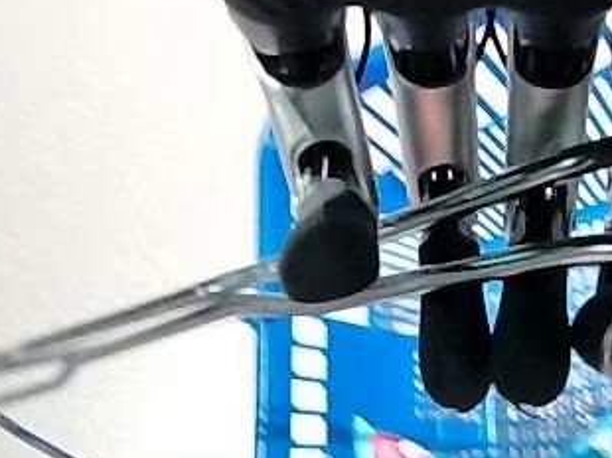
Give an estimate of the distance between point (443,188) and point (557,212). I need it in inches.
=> 1 in.
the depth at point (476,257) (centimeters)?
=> 13 cm.
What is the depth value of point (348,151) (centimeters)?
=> 12 cm.
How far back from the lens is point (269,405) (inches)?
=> 13 in.
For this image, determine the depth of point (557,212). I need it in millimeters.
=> 122 mm.
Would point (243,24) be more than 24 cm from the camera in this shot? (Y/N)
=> N.
